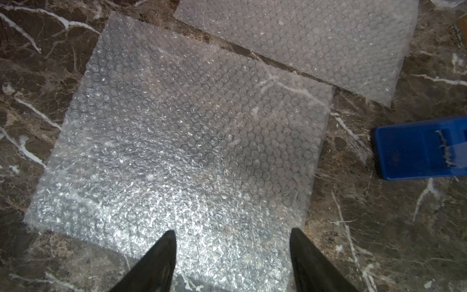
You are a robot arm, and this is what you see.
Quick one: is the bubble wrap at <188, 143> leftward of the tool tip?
Yes.
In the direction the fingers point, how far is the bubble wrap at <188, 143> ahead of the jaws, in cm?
11.7 cm.
